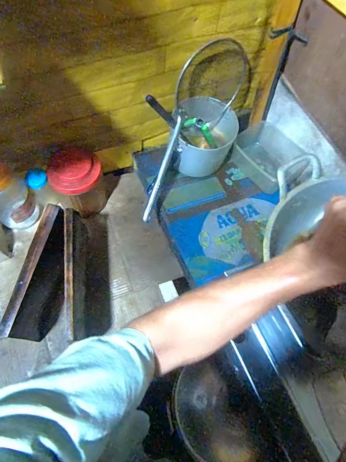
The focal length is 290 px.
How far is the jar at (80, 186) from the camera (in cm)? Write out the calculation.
Endpoints: (83, 149), (83, 216)
Physical size ≈ 19.1 cm
Size in the image = 216 - 149 = 67 px
Depth = focal length × physical size / size in the image = 290 × 19.1 / 67 = 82.7 cm
